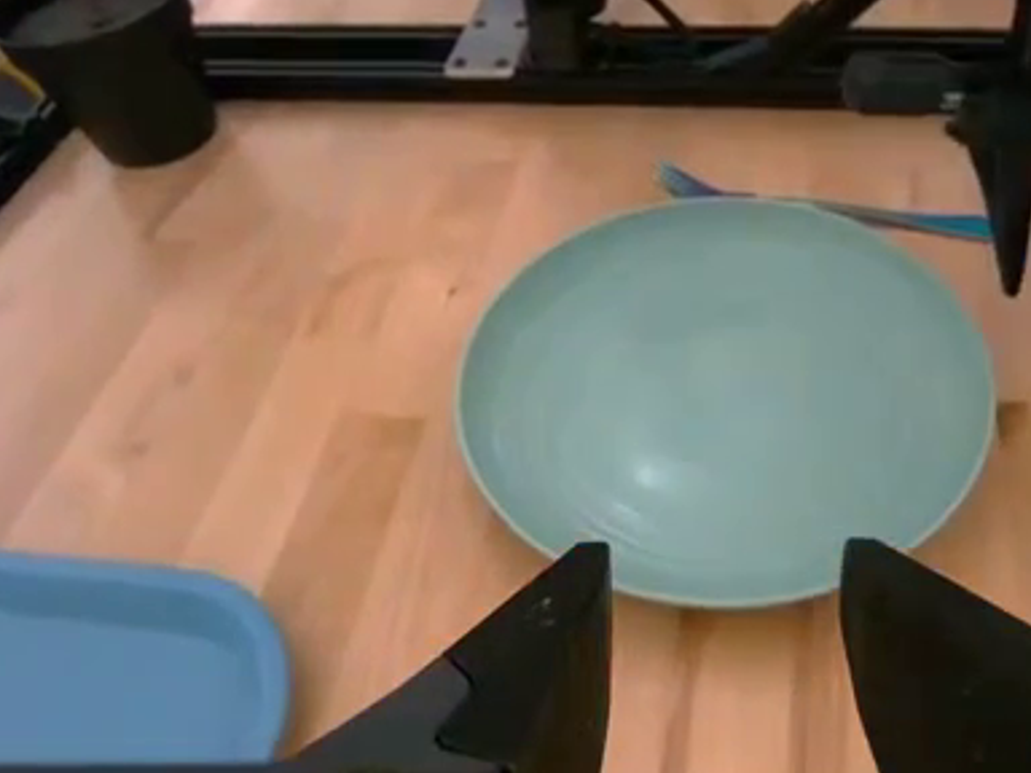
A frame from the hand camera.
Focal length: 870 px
[INFO] width of the plate near column 726, row 401 (metres): 0.242
[INFO] farther from viewpoint the fork vs the plate near column 726, row 401: fork
